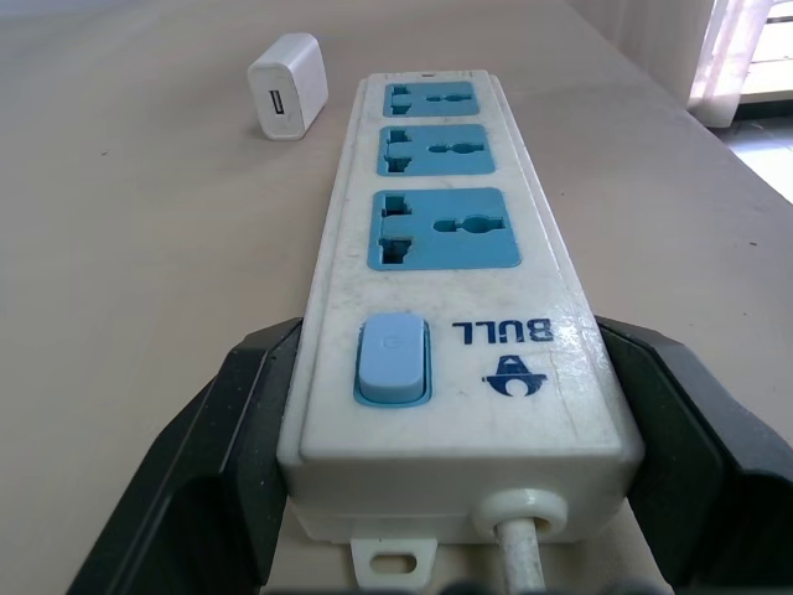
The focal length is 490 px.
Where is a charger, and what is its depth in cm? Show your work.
Location: (289, 102)
Opposite edges: (278, 39), (300, 138)
Size in the image = √((300 - 278)² + (138 - 39)²) = 101 px
True size ≈ 4.8 cm
Depth = focal length · true size / size in the image = 490 · 4.8 / 101 = 23.3 cm
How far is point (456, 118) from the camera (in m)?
0.162
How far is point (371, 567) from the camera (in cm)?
8.7
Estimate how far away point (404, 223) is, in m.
0.114
